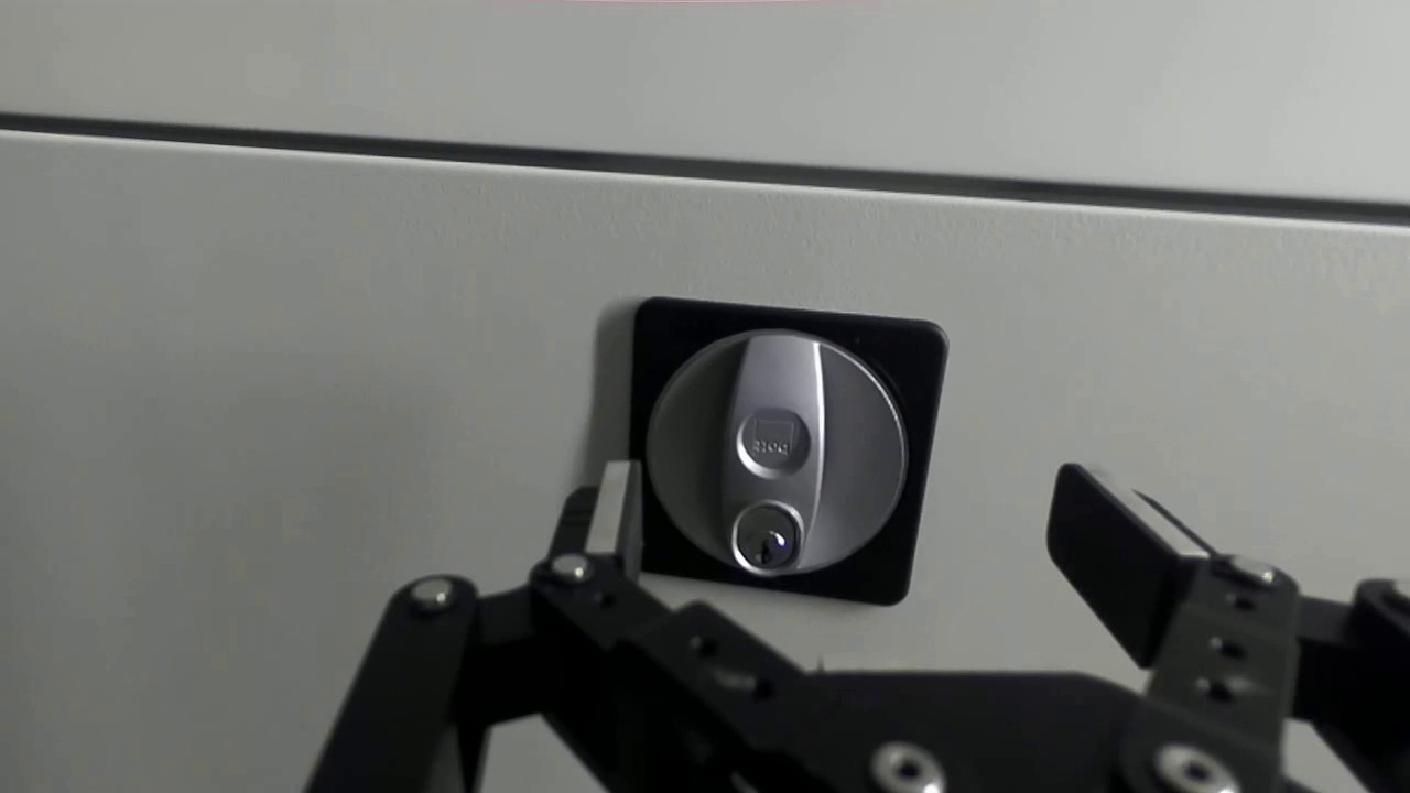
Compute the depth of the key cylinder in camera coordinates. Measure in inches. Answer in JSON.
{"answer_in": 8.8}

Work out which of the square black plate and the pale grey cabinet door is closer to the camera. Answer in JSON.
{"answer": "square black plate"}

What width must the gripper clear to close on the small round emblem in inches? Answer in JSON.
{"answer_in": 0.8}

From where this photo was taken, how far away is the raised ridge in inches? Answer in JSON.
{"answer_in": 8.6}

